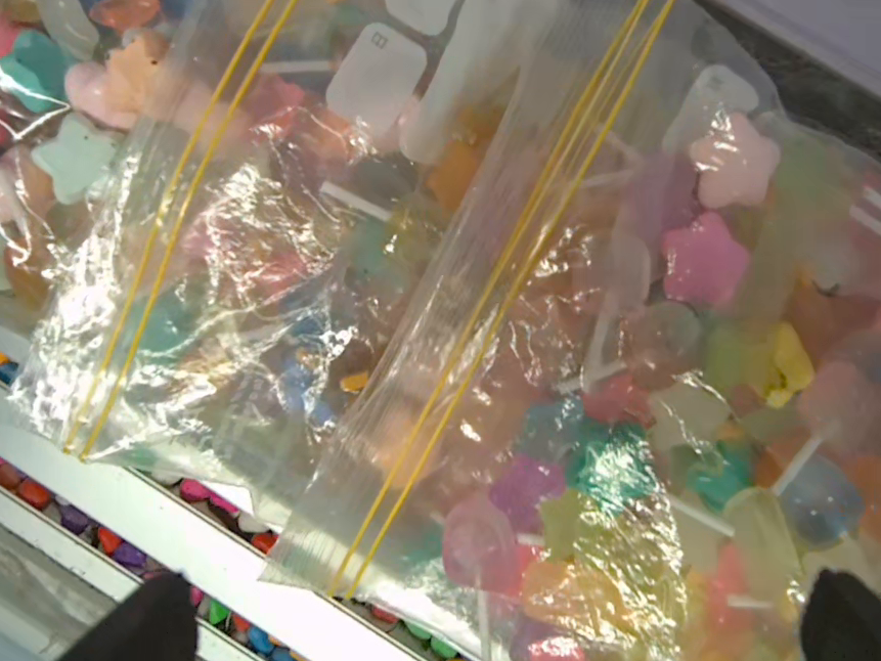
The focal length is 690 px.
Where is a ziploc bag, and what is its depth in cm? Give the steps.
Pixel: (369, 16)
Opposite edges: (154, 118), (432, 250)
Size in the image = sqrt((432 - 154)^2 + (250 - 118)^2) = 308 px
True size ≈ 8.3 cm
Distance from the camera = focal length * true size / size in the image = 690 * 8.3 / 308 = 18.6 cm
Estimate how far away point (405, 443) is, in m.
0.19
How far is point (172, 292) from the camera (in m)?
0.19
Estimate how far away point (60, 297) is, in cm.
19.1
